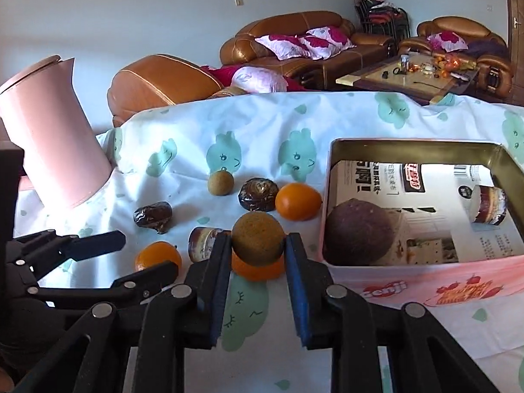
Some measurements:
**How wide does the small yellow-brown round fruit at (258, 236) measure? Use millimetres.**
24 mm or so.

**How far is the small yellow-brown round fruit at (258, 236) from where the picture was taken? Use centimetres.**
It's about 11.6 cm away.

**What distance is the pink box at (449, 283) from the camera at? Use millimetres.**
Close to 120 mm.

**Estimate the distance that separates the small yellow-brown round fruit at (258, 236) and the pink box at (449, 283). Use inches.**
Roughly 4.9 in.

